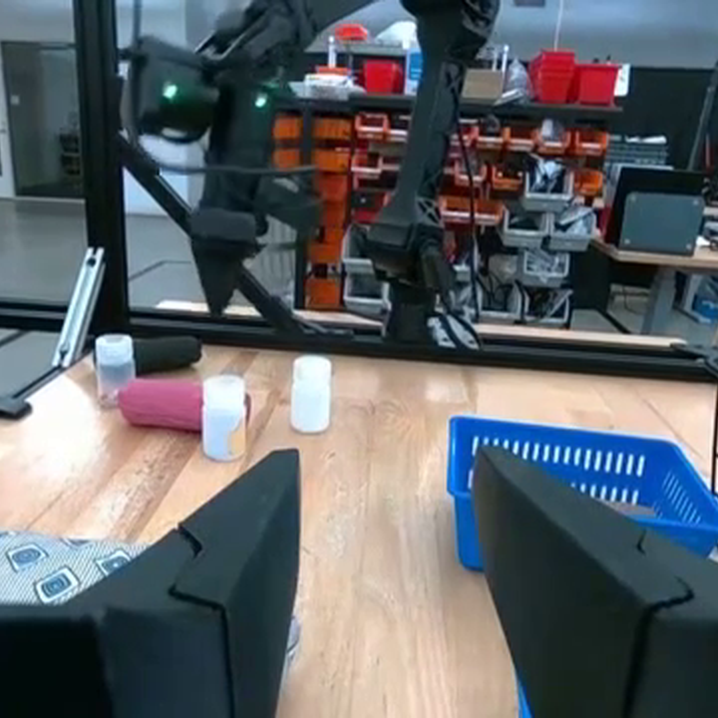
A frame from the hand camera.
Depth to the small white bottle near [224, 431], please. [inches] ~19.6 inches.
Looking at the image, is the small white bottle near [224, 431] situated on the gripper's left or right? Left.
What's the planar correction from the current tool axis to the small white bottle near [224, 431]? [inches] Left 3.6 inches, down 6.6 inches.
